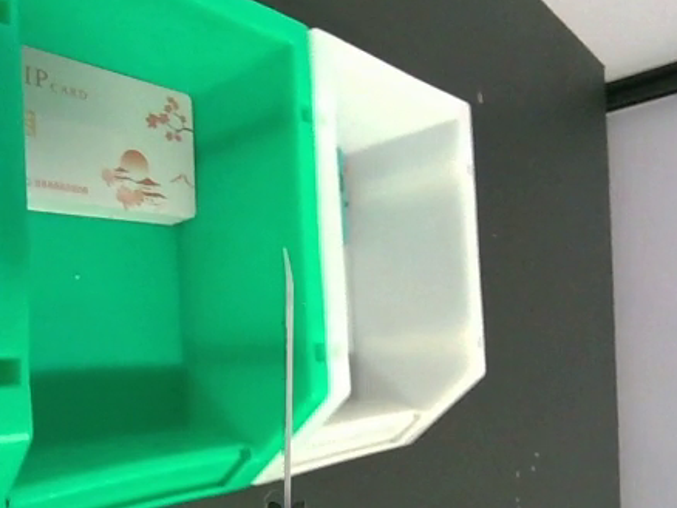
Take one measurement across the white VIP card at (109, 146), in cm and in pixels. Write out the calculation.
Real span ≈ 5.7 cm
Edge pixels: (109, 71), (109, 216)
Apparent span = 216 - 71 = 145 px
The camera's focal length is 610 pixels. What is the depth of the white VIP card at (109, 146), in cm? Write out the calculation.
Depth = focal length × real span / apparent span = 610 × 5.7 / 145 = 24.0 cm
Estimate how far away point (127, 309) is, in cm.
25.2
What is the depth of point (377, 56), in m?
0.395
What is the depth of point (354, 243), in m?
0.351
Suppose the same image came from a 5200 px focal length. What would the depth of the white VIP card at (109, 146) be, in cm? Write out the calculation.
Depth = focal length × real span / apparent span = 5200 × 5.7 / 145 = 204.4 cm
